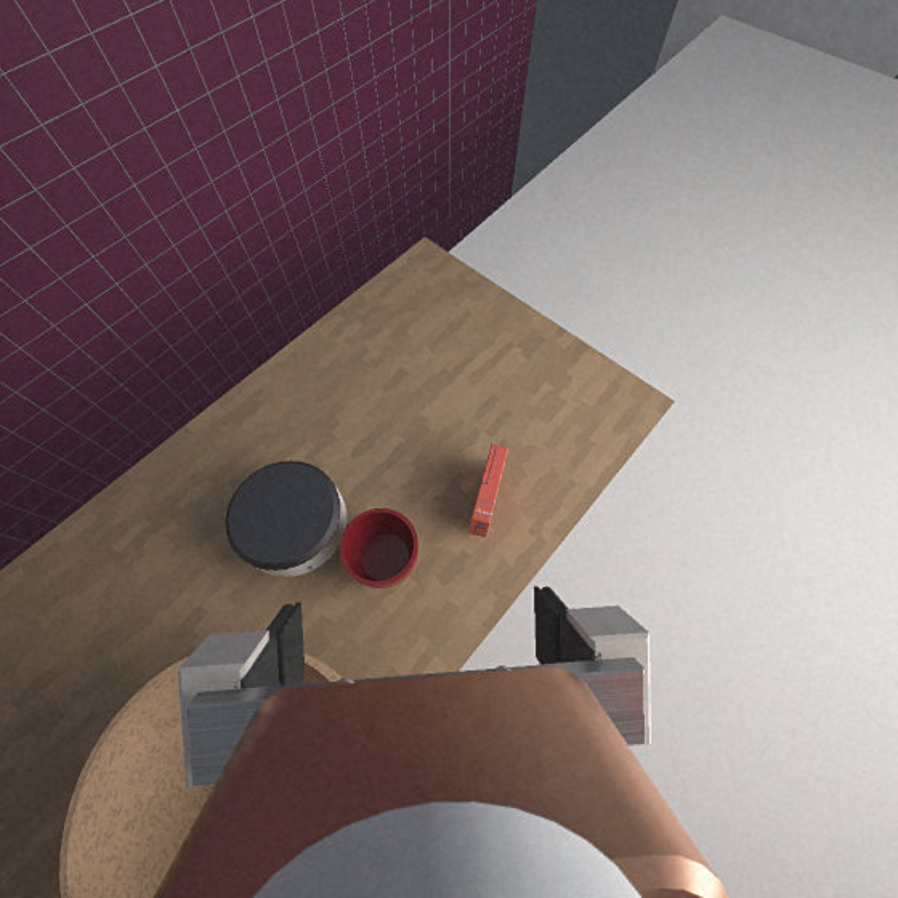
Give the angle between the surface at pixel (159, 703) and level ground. Roughly 82 deg.
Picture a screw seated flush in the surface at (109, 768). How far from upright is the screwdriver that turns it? Roughly 86 deg.
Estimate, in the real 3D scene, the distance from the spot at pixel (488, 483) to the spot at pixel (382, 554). Roughly 3.9 inches.
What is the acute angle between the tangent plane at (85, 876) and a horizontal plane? Roughly 87 deg.
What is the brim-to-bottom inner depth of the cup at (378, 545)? Roughly 1.5 inches.
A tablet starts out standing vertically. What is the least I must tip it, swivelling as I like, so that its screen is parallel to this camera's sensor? Roughly 65 deg.
